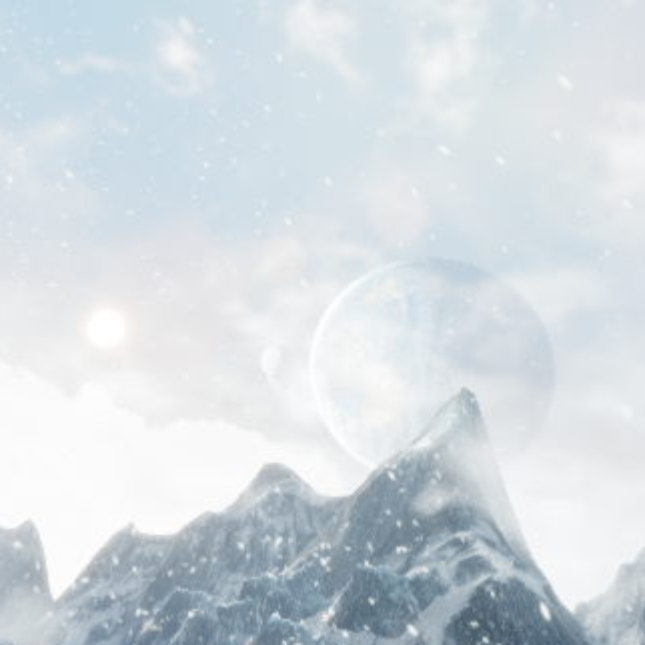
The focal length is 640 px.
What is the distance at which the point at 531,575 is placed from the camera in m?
53.6

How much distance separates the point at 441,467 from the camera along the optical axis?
69.7 meters

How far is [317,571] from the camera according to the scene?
62.8 m

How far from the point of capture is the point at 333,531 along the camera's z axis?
67.8 m

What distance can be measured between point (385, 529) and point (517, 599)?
2050 cm

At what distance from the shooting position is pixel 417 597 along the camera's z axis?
162 ft

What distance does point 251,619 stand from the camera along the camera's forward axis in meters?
55.9

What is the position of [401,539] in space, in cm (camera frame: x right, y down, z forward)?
(760, 1977, 6352)

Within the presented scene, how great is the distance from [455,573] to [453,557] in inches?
84.6

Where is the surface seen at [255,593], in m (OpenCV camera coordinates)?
(-5.69, 22.92, 59.54)

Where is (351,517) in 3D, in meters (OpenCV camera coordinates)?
(3.09, 18.99, 67.91)

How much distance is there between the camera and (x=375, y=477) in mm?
71929

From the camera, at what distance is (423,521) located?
6426cm

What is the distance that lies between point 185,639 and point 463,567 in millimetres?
21639

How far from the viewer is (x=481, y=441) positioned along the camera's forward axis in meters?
75.5
